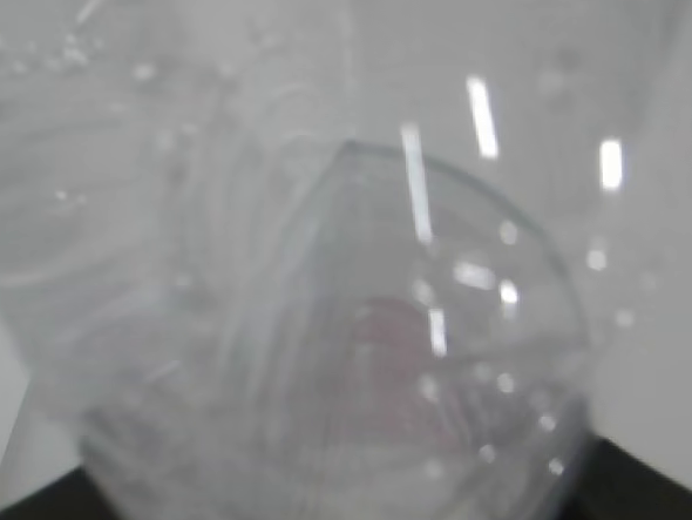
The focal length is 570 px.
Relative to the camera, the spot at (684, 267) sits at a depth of 302 mm.
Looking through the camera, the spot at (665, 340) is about 295 mm away.
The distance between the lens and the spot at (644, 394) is 291 mm.
